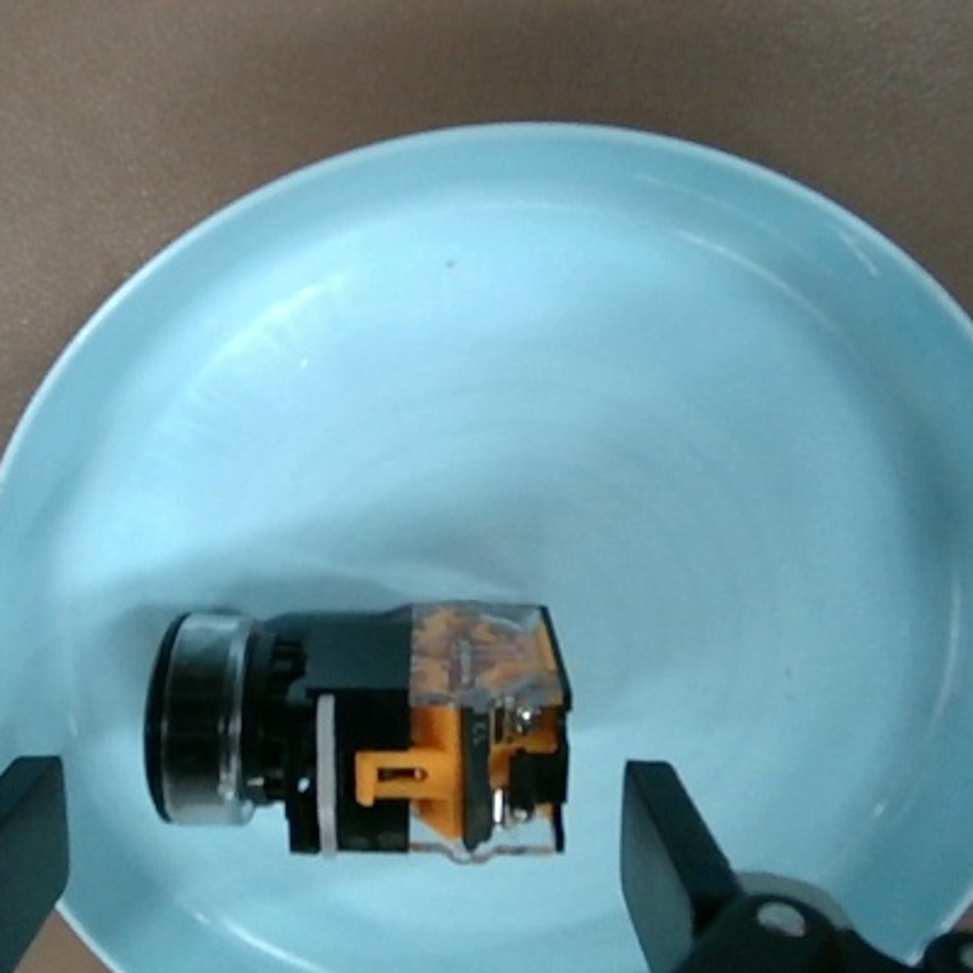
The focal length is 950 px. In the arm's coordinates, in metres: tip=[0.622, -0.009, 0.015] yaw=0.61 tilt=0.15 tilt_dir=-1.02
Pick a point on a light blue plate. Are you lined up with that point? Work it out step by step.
Light blue plate: at (593, 371)
Going straight down, the gripper lands at: (343, 811)
Offset right in the image: about 0.044 m
Offset up in the image: about 0.074 m
Image right, in the arm's axes = (cos(yaw), sin(yaw)) = (cos(0.61), sin(0.61)) = (0.820, 0.573)
Image up, in the arm's axes = (-sin(yaw), cos(yaw)) = (-0.573, 0.820)
Move = offset right * image right + offset up * image up = 0.044 * (0.820, 0.573) + 0.074 * (-0.573, 0.820) = (-0.006, 0.086) m
New position = tip + move = (0.622, -0.009) + (-0.006, 0.086) = (0.616, 0.077) m
Length of the move = sqrt((-0.006)^2 + 0.086^2) = 0.086 m
Lined up (within 0.02 m)? 0.086 >= 0.02, so no
